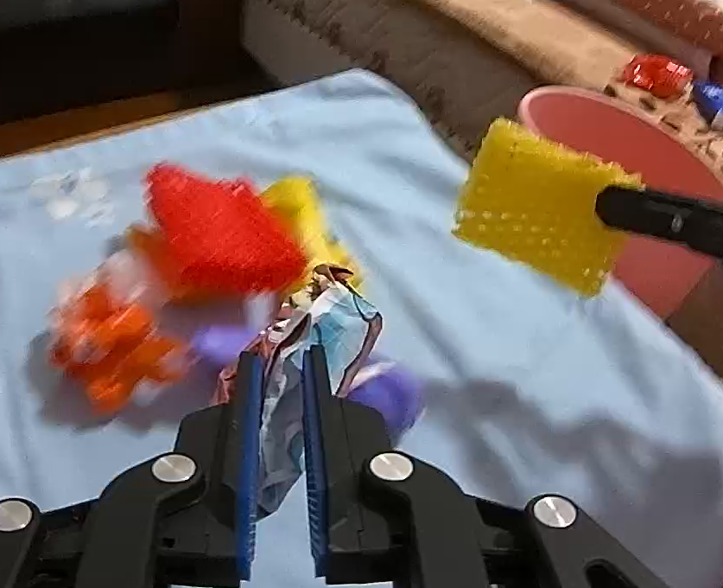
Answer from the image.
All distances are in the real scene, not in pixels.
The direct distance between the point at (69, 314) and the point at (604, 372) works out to 269 mm.
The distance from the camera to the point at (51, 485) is 177 mm.
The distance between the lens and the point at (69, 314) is 194 mm.
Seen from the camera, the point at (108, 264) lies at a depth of 208 mm.
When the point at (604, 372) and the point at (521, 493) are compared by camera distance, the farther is the point at (604, 372).
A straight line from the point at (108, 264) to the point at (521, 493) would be 206 mm long.
